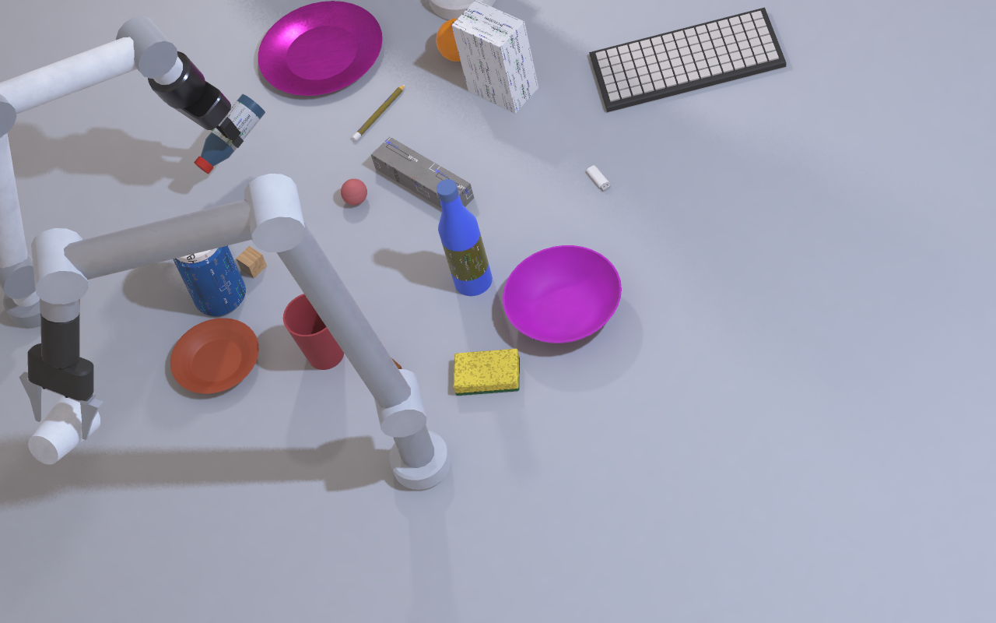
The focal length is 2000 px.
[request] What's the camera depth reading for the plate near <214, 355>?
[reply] Roughly 309 cm from the viewpoint.
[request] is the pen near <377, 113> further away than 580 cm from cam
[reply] no
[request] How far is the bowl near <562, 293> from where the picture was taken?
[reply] The depth is 305 cm.
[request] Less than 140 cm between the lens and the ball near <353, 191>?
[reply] no
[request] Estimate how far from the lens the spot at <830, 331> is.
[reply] Depth: 294 cm.
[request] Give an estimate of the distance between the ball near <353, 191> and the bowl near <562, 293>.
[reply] Straight line: 39 cm.
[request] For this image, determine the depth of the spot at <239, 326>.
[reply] Looks like 310 cm.
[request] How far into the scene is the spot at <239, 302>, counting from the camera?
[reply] It's about 314 cm away.
